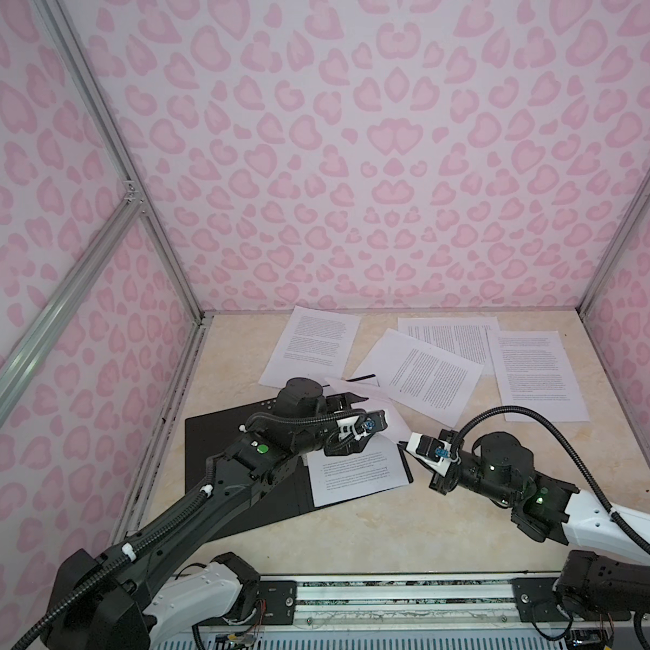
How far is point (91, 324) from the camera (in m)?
0.827
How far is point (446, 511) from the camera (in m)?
0.861
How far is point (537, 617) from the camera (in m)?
0.730
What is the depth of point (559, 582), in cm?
66.8
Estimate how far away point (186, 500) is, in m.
0.487
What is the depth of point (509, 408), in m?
0.568
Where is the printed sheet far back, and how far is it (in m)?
(479, 335), 1.175 m
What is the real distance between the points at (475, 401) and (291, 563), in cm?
56.2
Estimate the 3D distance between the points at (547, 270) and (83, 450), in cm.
121.4
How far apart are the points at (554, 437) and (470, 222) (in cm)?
65.6
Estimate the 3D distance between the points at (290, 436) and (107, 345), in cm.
55.2
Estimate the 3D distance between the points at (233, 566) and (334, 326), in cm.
69.2
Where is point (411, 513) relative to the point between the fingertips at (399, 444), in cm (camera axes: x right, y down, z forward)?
3.4, 17.7, 12.5
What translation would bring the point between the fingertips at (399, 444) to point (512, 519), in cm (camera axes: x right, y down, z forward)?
16.0, 8.2, -12.6
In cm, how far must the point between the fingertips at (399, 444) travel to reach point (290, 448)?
22.1
